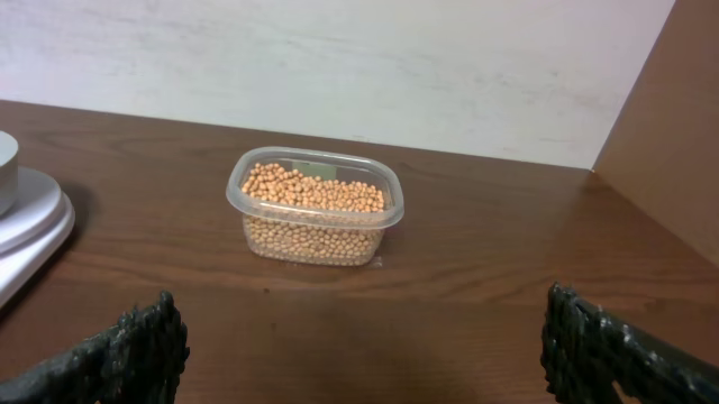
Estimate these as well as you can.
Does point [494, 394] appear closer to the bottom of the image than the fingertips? Yes.
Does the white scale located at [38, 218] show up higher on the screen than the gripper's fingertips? Yes.
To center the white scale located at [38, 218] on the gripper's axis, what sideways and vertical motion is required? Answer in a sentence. To line the gripper up with the white scale located at [38, 218] in its own frame, it should move 257 mm left and 63 mm down.
